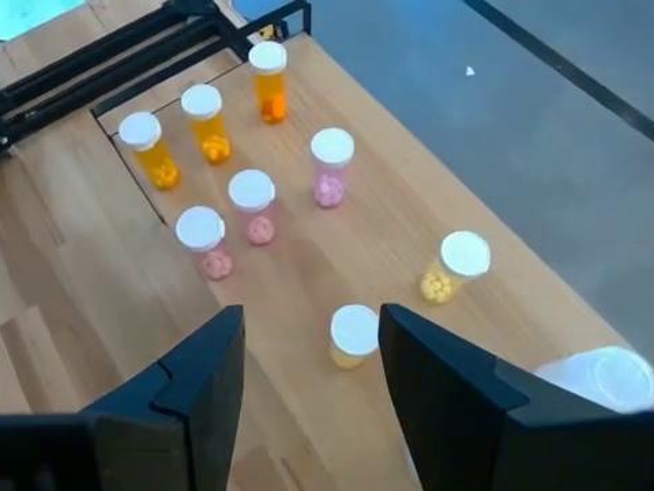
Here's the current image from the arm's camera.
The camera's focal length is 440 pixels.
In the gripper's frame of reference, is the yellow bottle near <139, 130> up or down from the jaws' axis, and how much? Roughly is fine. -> 25 mm up relative to the gripper axis.
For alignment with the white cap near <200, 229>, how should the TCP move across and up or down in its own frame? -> The alignment correction needed for the white cap near <200, 229> in the tool frame is 55 mm left and 26 mm down.
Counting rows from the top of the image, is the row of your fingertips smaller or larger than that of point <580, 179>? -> The row number is larger for the fingertips.
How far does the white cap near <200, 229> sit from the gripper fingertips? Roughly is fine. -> The fingertips are 159 mm from the white cap near <200, 229>.
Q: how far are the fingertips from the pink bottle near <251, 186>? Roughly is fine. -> About 167 mm.
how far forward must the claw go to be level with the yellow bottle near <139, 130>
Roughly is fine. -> The yellow bottle near <139, 130>: 202 mm.
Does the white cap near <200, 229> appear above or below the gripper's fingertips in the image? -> In the image, the white cap near <200, 229> is above the gripper's fingertips.
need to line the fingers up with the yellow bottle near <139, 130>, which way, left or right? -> Left, no doubt.
